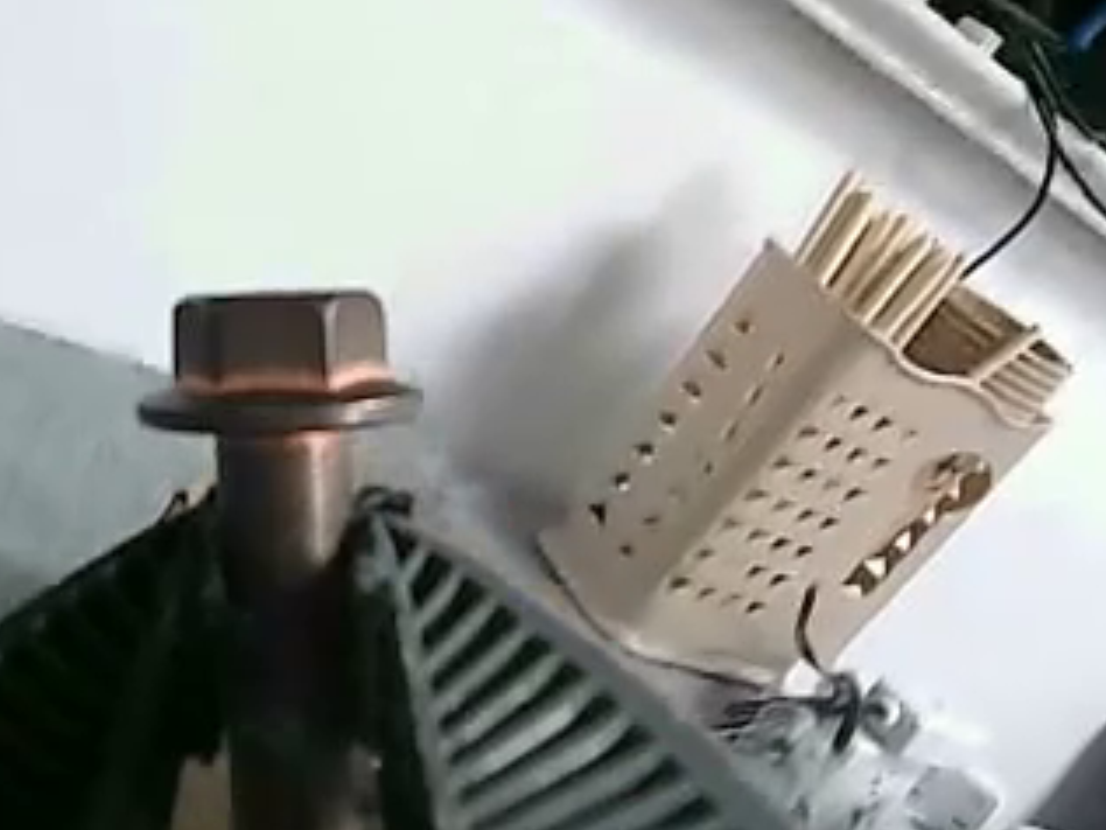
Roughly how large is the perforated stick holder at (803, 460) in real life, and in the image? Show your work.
True size ≈ 15.6 cm
Edge pixels: (661, 654), (897, 350)
Size in the image = sqrt((897 - 661)^2 + (654 - 350)^2) = 385 px
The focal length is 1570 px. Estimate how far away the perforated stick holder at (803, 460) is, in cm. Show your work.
Depth = focal length * true size / size in the image = 1570 * 15.6 / 385 = 63.6 cm
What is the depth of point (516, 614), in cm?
10.5
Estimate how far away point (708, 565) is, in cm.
62.9
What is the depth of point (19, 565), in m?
0.419
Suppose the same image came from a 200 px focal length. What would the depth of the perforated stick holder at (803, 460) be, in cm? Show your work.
Depth = focal length * true size / size in the image = 200 * 15.6 / 385 = 8.1 cm
